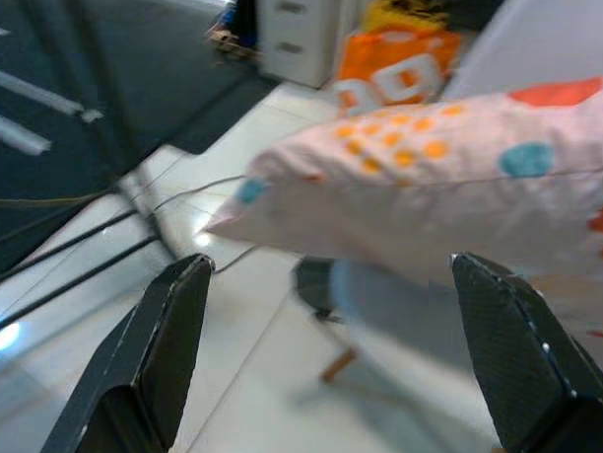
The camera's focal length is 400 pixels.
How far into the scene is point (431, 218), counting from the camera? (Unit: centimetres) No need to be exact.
Point (431, 218) sits about 35 centimetres away.
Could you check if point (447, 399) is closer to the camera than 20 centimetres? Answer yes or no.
No
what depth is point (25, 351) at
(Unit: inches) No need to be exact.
About 36 inches from the camera.
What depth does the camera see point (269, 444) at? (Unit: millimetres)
About 832 millimetres from the camera.
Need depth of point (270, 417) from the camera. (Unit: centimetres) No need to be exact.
87 centimetres.
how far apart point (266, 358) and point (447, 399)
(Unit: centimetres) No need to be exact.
That's roughly 55 centimetres.
